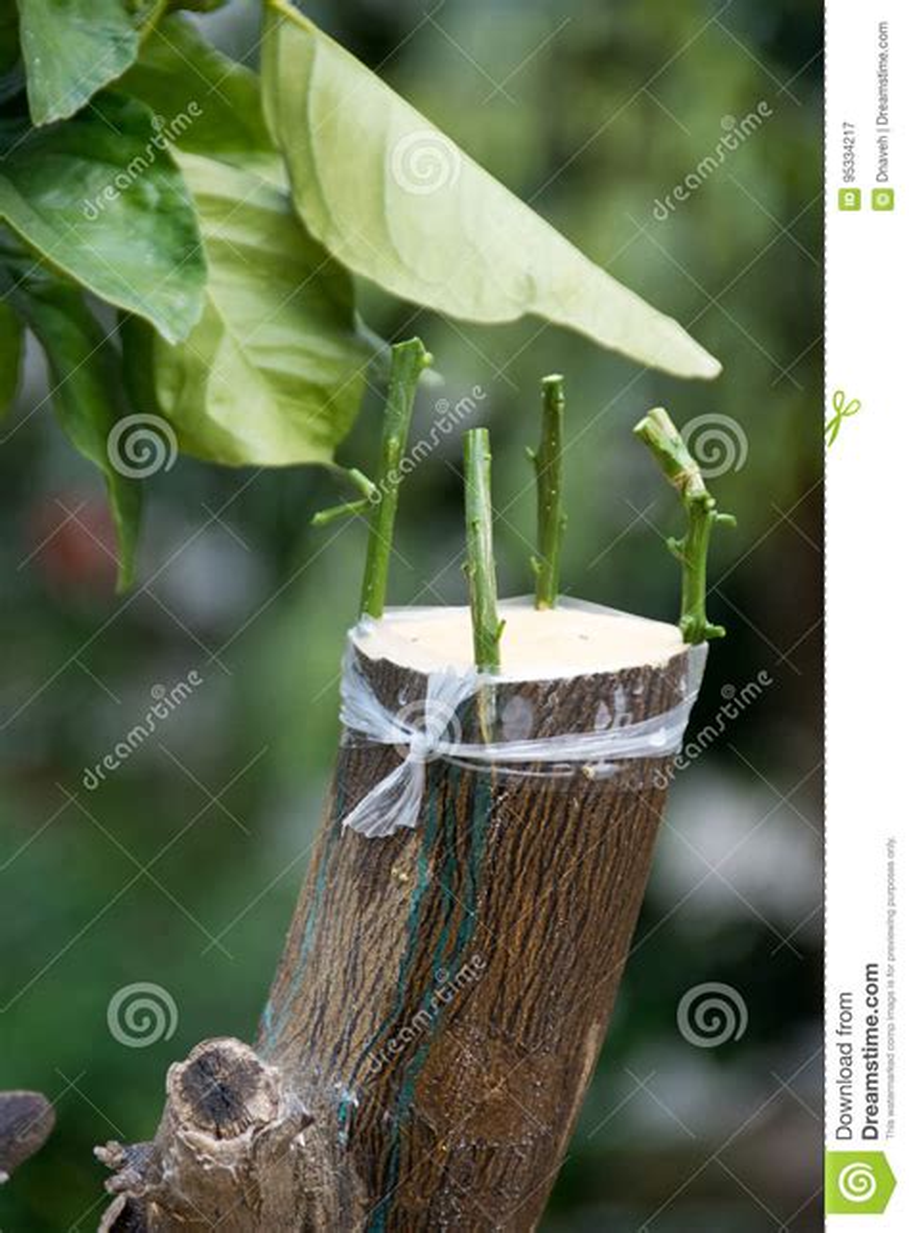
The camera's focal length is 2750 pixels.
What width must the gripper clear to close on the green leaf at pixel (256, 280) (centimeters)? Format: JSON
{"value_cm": 5.5}
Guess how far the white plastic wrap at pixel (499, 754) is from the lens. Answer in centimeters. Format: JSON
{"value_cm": 60.5}
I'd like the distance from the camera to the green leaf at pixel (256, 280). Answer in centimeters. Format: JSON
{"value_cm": 68.3}
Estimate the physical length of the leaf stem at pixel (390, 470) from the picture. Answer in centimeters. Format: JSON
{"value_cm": 6.4}
